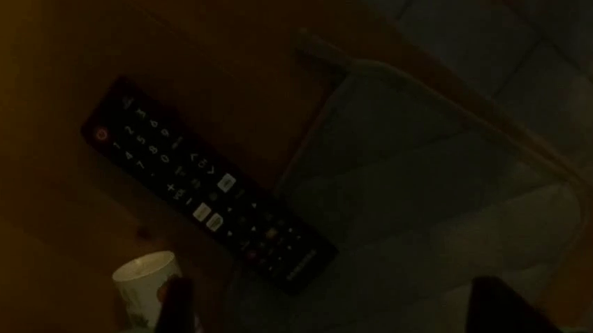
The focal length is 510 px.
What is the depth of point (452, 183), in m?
0.336
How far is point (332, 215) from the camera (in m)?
0.337
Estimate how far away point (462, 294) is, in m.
0.362
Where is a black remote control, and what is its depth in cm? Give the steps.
Pixel: (209, 185)
Edges: (99, 103), (320, 274)
Span in the image = sqrt((320 - 99)^2 + (274 - 103)^2) = 279 px
Physical span: about 17.3 cm
Depth = focal length * physical span / span in the image = 510 * 17.3 / 279 = 31.6 cm
